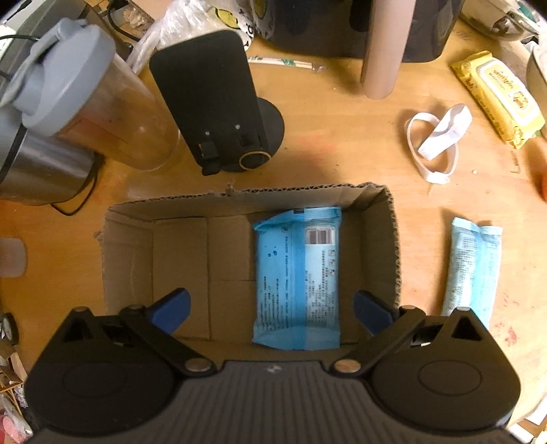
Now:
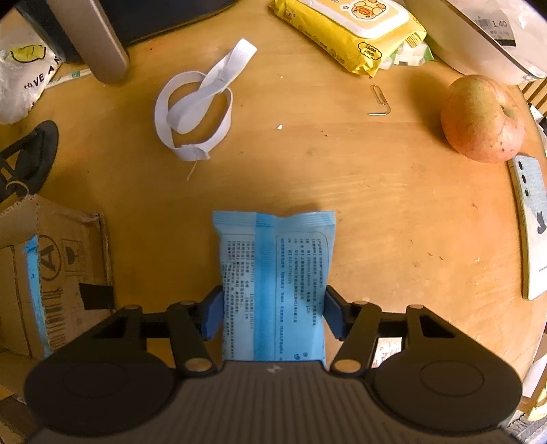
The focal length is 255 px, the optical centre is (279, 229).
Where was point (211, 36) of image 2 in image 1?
[421, 81]
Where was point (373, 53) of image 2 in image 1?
[521, 135]
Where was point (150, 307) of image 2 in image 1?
hidden
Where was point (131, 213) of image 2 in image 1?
hidden
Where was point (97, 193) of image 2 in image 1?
hidden
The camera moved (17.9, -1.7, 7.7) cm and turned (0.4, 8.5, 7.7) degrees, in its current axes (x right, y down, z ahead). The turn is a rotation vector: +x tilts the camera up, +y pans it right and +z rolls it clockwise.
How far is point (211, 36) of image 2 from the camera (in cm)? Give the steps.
Same point in image 1: (421, 81)
Lens distortion: too large to triangulate
Depth by eye ≈ 18.5 cm
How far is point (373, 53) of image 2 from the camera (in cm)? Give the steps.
Same point in image 1: (521, 135)
Lens distortion: too large to triangulate
Depth by eye ≈ 15.2 cm
